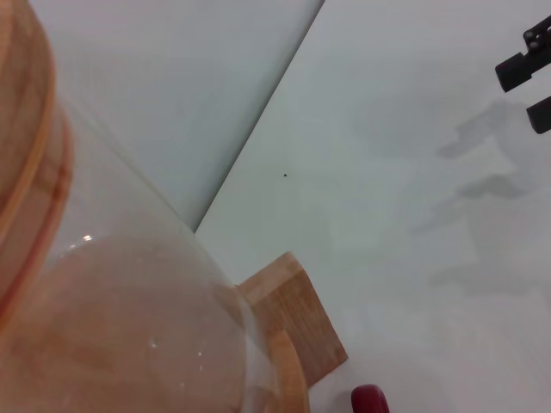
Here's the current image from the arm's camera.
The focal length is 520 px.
What's the spatial distance between the spot at pixel 298,323 and the point at 327,362 (metres)?
0.073 meters.
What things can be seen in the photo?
There is a clear container with wooden parts, a wooden block, a dark red object, black gripper tips and a white surface.
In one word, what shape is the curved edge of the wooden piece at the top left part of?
Circle
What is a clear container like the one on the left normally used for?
It is normally used for holding things while letting you see what is inside.
